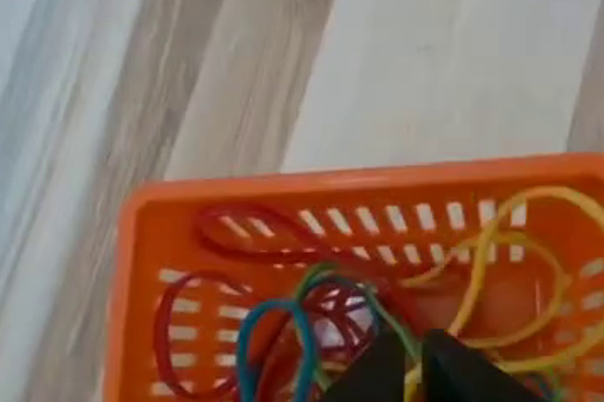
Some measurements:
[INFO] the orange bin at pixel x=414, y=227 distance along gripper axis: 0.034 m
